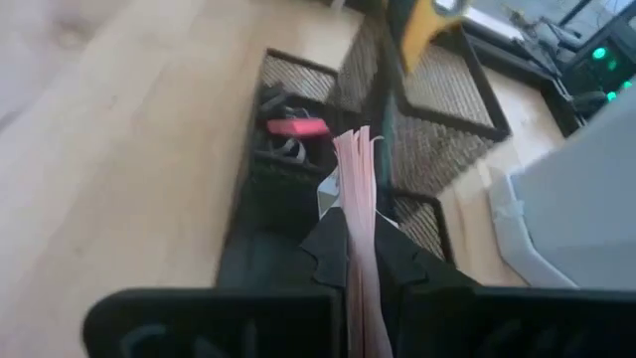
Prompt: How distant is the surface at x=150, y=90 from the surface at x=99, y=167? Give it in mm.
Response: 70 mm.

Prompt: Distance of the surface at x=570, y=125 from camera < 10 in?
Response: No.

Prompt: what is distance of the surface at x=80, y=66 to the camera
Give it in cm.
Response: 21.0 cm.

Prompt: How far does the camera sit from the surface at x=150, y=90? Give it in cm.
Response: 22.0 cm.

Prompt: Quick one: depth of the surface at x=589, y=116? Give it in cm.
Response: 39.9 cm.

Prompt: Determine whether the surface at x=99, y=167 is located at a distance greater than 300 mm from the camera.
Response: No.

